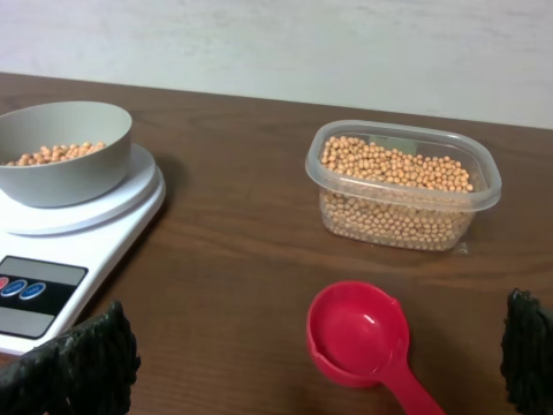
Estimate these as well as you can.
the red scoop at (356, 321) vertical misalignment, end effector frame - down 11.1 cm
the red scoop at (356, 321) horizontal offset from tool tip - right 3.1 cm
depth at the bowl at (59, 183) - 27.8 cm
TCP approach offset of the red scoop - 13.3 cm
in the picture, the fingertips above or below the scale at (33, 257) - below
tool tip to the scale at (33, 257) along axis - 16.1 cm
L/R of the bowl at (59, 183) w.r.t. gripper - left
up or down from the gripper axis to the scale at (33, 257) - down
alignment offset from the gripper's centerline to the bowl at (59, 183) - left 19.0 cm and down 2.9 cm
